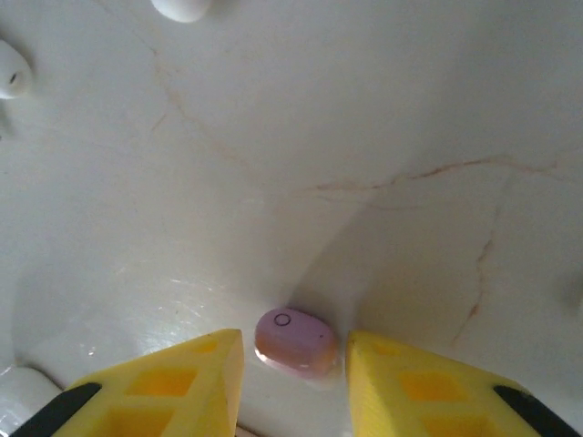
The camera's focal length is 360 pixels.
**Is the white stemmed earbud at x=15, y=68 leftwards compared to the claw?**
yes

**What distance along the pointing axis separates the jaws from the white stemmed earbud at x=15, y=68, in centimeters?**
2.2

